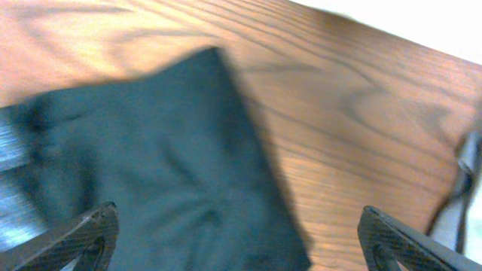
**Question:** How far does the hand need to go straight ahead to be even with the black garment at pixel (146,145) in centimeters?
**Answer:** 13.7 cm.

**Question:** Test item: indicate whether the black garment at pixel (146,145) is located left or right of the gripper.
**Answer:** Left.

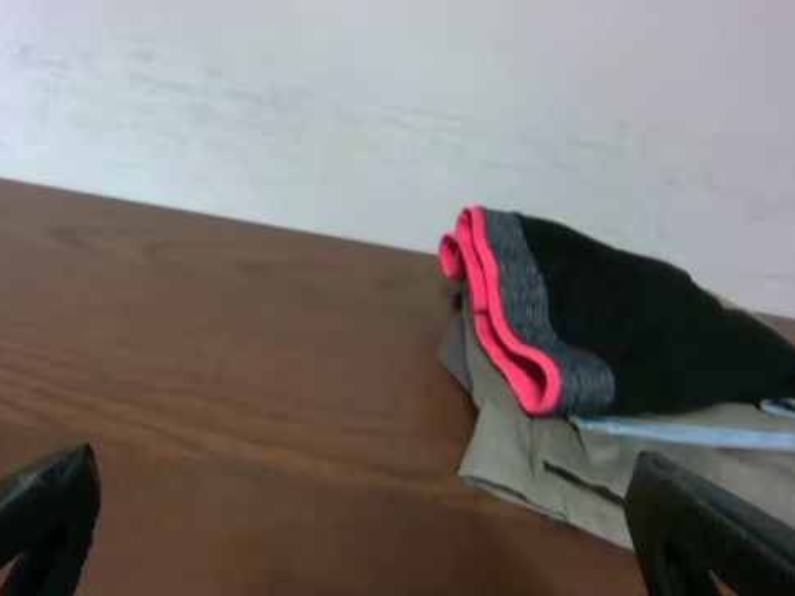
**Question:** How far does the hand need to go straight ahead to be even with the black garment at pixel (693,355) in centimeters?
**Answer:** 25.3 cm.

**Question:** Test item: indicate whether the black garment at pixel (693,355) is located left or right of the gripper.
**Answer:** Right.

